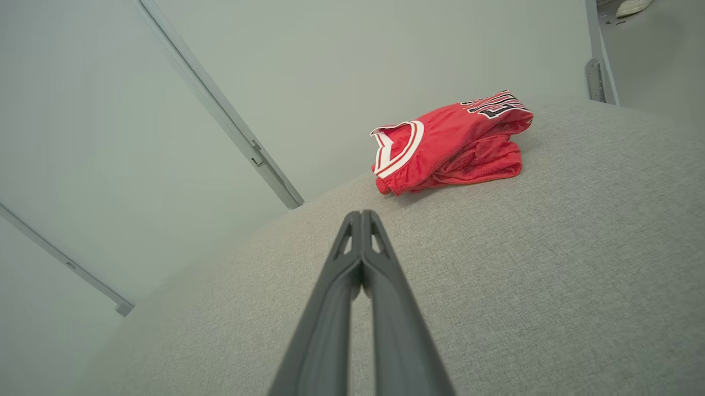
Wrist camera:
Compute the depth of the surface at <259, 173> in camera coordinates.
1: 533.6 cm
2: 85.0 cm
3: 156.8 cm
4: 289.3 cm
2
How much extra depth does the surface at <56, 314> have over the surface at <460, 286>?
1: 64.9 cm
2: 112.9 cm
1
Need depth of the surface at <546, 318> from the camera.
1: 19.0 cm
2: 31.7 cm
1
i need the depth for the surface at <243, 61>
1: 100.8 cm
2: 70.2 cm
3: 207.3 cm
4: 144.5 cm
2
Hey, which is nearer the camera, the surface at <624, 212> or the surface at <71, 250>?
1: the surface at <624, 212>
2: the surface at <71, 250>
1
